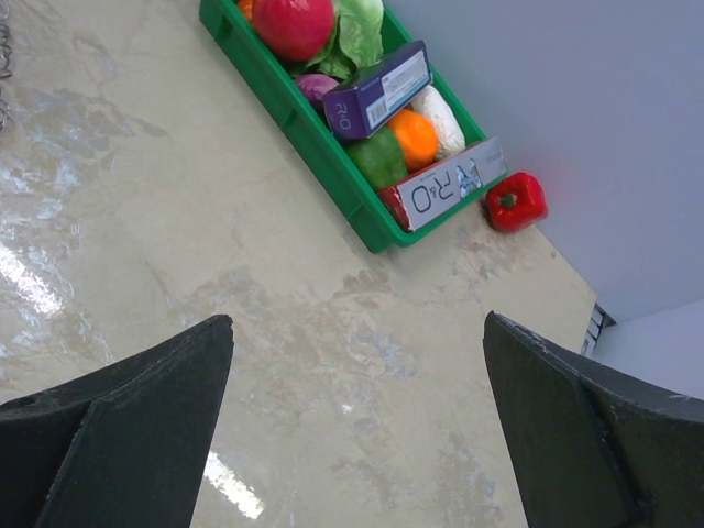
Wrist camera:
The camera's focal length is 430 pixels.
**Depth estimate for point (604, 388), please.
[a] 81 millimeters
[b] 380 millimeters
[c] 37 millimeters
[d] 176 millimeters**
[a] 81 millimeters

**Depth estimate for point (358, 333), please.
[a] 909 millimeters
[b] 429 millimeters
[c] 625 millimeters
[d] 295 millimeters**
[b] 429 millimeters

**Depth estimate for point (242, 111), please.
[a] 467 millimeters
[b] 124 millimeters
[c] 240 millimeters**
[a] 467 millimeters

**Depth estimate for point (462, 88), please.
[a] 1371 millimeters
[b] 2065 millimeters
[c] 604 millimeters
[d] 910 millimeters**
[c] 604 millimeters

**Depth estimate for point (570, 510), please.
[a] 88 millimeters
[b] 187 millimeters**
[a] 88 millimeters

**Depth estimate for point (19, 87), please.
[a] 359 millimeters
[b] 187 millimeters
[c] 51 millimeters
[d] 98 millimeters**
[a] 359 millimeters

